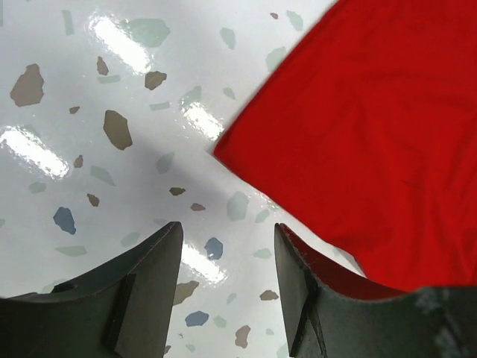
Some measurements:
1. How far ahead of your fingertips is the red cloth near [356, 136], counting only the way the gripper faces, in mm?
79 mm
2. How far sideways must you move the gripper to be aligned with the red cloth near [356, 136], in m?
right by 0.089 m
